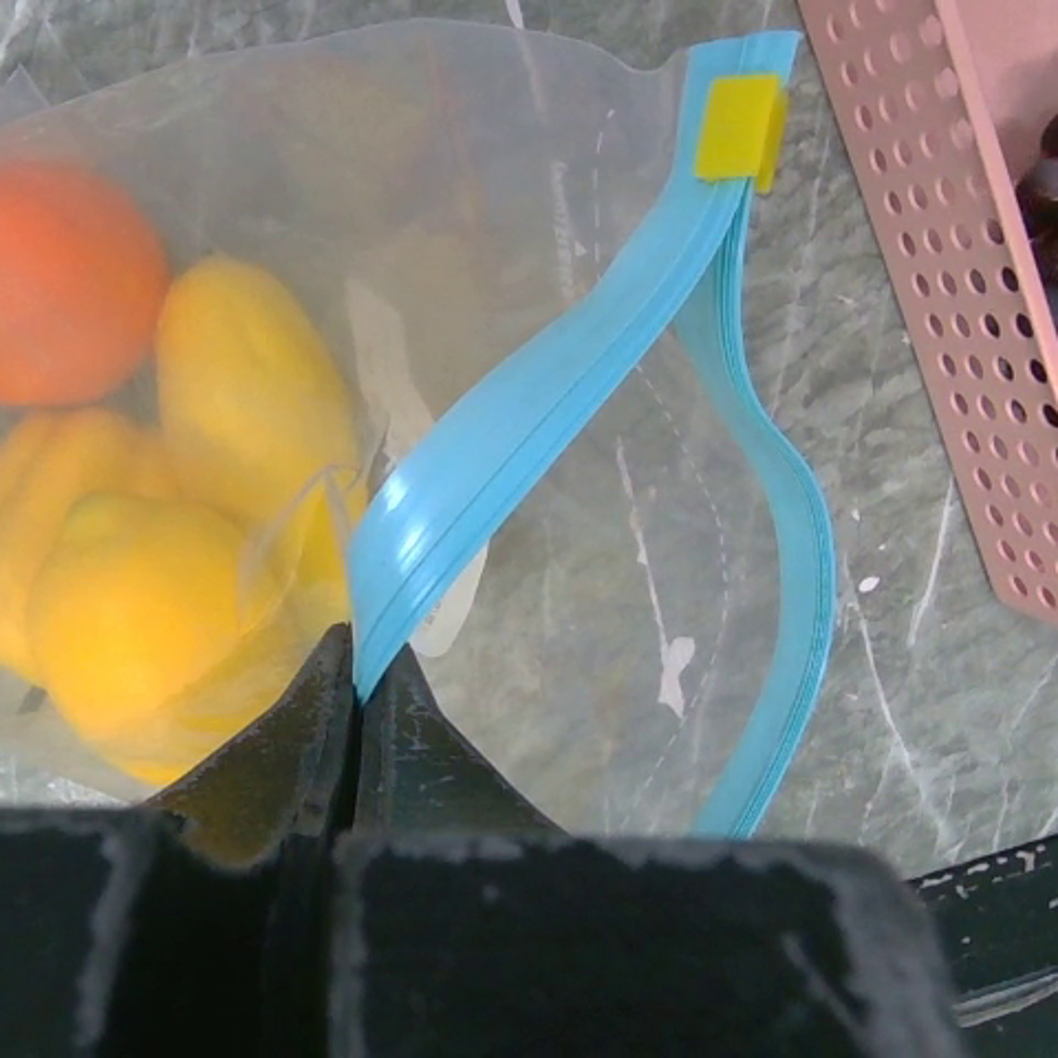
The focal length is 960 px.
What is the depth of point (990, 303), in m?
0.290
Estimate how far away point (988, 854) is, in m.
0.401
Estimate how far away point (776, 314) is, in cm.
34.6
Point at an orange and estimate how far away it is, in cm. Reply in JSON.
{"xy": [27, 254], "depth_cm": 27.0}
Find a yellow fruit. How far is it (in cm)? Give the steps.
Pixel: (254, 395)
Endpoints: (176, 472), (350, 416)
Size in pixels = sqrt((350 - 176)^2 + (472 - 416)^2) = 183 px
Real size ≈ 5.5 cm
Depth = focal length * real size / size in pixels = 960 * 5.5 / 183 = 28.9 cm
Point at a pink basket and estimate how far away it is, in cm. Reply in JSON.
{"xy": [942, 67], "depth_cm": 26.3}
